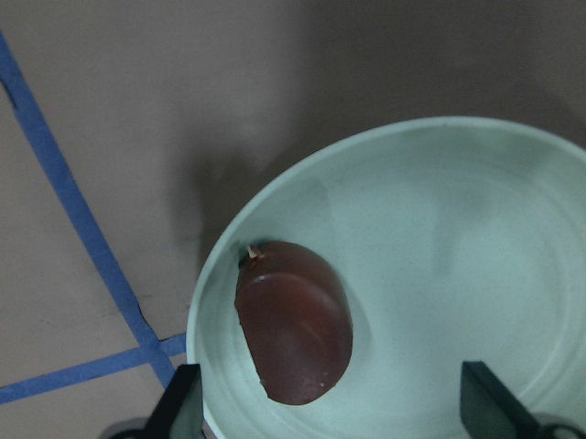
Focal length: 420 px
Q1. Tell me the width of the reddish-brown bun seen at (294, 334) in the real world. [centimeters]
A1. Approximately 4.0 cm.

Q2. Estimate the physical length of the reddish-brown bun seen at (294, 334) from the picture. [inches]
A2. Looks like 2.5 in.

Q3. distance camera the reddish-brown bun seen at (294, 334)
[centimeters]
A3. 15.5 cm or so.

